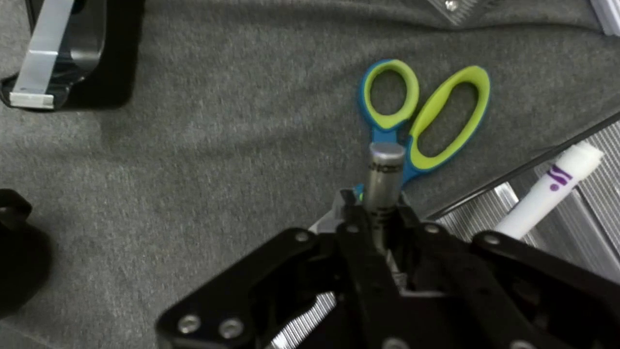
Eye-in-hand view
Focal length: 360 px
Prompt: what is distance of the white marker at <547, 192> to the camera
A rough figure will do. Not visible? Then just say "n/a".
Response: ~18cm

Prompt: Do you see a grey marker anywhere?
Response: yes

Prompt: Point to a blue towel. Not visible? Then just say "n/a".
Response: n/a

